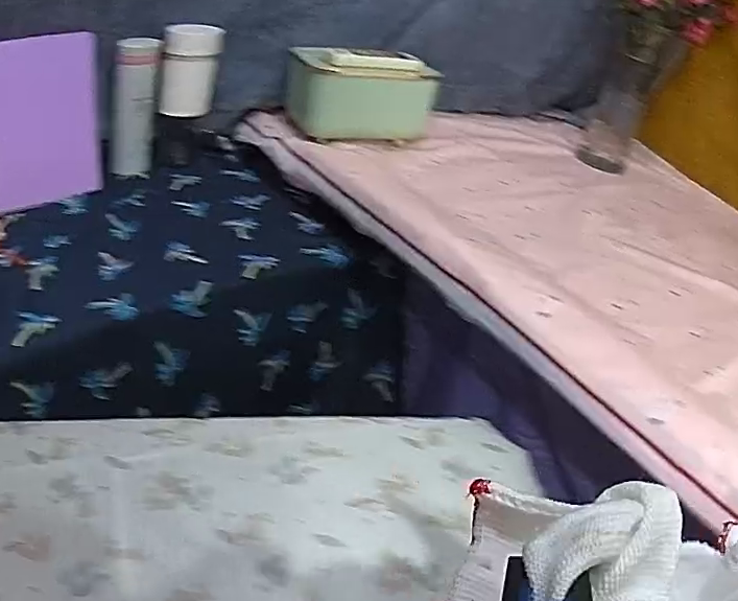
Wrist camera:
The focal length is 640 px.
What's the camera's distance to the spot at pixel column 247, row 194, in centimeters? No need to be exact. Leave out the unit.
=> 89
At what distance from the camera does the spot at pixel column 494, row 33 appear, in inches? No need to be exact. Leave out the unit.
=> 42
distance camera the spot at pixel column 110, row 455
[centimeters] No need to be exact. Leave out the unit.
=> 43
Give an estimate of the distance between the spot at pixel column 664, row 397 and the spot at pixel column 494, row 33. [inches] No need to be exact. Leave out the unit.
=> 32
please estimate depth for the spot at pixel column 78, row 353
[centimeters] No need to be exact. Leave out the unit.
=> 59
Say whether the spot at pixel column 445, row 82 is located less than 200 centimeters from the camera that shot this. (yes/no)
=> Yes.
